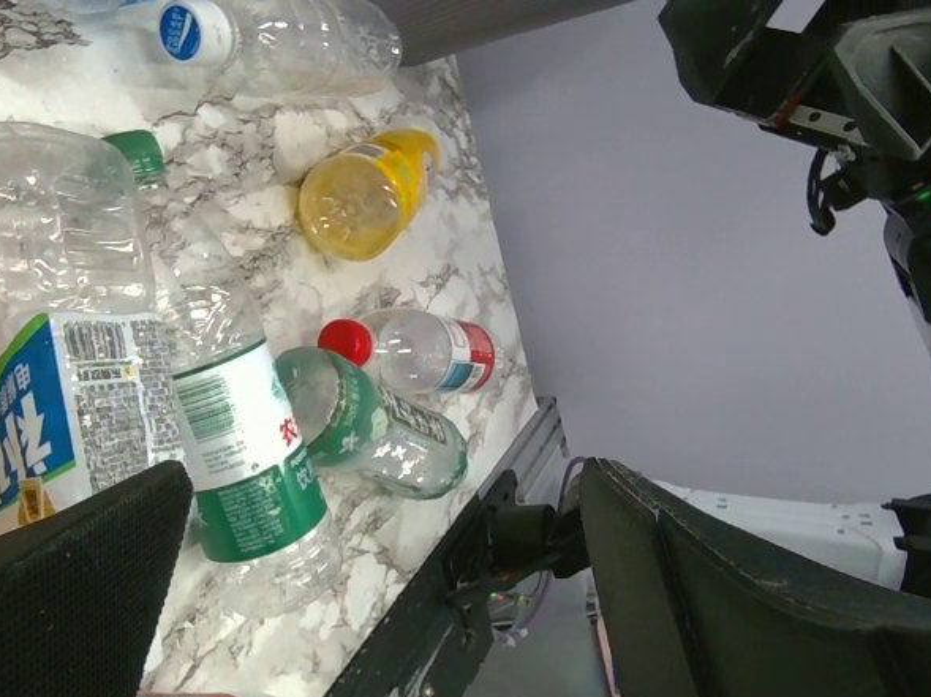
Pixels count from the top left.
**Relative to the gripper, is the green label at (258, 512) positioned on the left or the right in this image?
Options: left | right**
left

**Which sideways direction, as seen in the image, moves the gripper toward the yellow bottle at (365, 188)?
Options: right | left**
left

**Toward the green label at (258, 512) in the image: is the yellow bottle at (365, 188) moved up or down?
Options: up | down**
down

